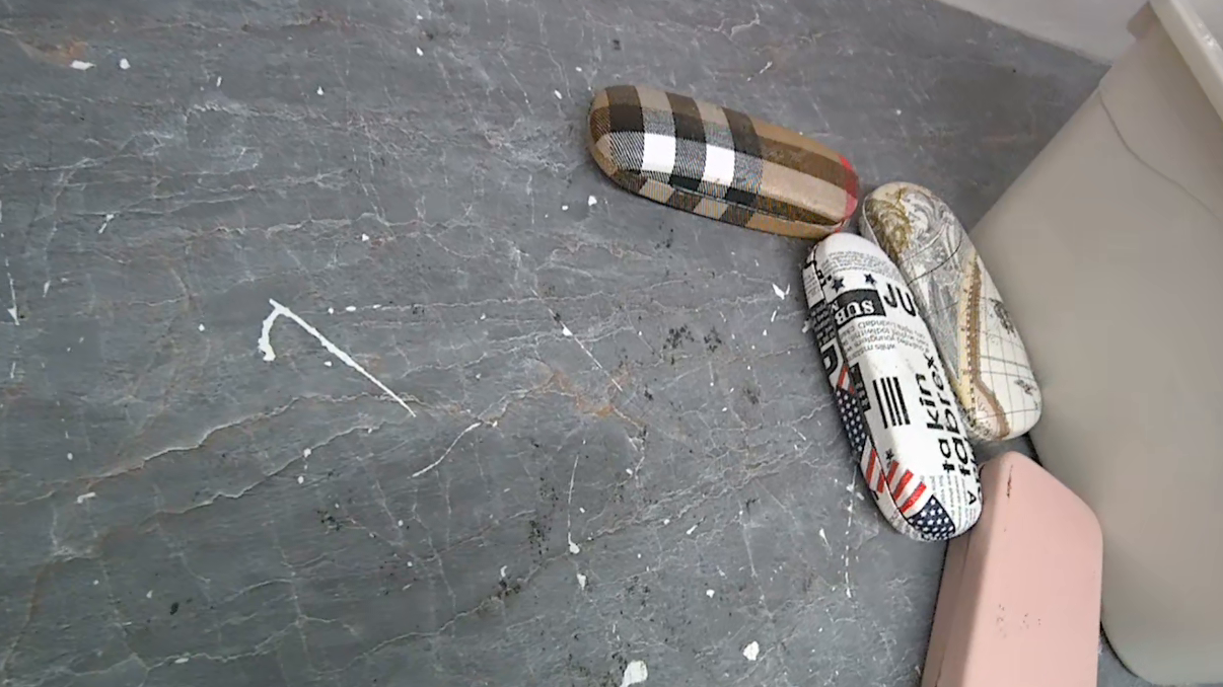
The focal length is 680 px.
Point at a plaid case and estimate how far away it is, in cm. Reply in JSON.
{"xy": [675, 148], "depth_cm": 33.9}
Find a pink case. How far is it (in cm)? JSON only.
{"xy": [1013, 637], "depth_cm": 29.7}
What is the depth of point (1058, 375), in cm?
37.9
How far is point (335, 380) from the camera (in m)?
0.263
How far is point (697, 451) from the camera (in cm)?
31.2
